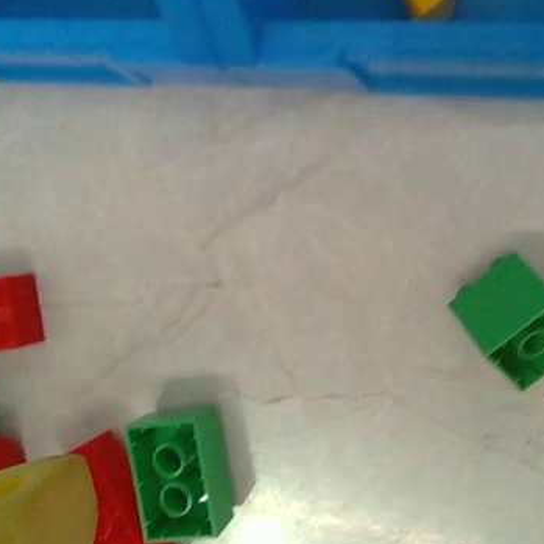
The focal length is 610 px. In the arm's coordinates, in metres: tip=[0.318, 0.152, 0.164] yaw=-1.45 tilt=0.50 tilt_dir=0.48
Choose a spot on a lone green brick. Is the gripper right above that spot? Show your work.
Lone green brick: pixel (518, 321)
Where the gripper would land: (403, 347)
Error right in the image ≈ 0.040 m
Error up in the image ≈ 0.013 m
Image right, in the arm's axes = (cos(yaw), sin(yaw)) = (cos(-1.45), sin(-1.45)) = (0.121, -0.993)
Image up, in the arm's axes = (-sin(yaw), cos(yaw)) = (0.993, 0.121)
Move = error right * image right + error up * image up = 0.040 * (0.121, -0.993) + 0.013 * (0.993, 0.121) = (0.018, -0.038) m
Goal = tip + move = (0.318, 0.152) + (0.018, -0.038) = (0.336, 0.114) m
Length of the move = sqrt(0.018^2 + (-0.038)^2) = 0.042 m
Lined up (within 0.02 m)? 0.042 >= 0.02, so no
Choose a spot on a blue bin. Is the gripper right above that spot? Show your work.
Blue bin: pixel (301, 44)
Where the gripper would land: (403, 347)
Error right in the image ≈ -0.026 m
Error up in the image ≈ 0.101 m
Image right, in the arm's axes = (cos(yaw), sin(yaw)) = (cos(-1.45), sin(-1.45)) = (0.121, -0.993)
Image up, in the arm's axes = (-sin(yaw), cos(yaw)) = (0.993, 0.121)
Move = error right * image right + error up * image up = -0.026 * (0.121, -0.993) + 0.101 * (0.993, 0.121) = (0.097, 0.038) m
Goal = tip + move = (0.318, 0.152) + (0.097, 0.038) = (0.415, 0.190) m
Length of the move = sqrt(0.097^2 + 0.038^2) = 0.104 m
Lined up (within 0.02 m)? 0.104 >= 0.02, so no
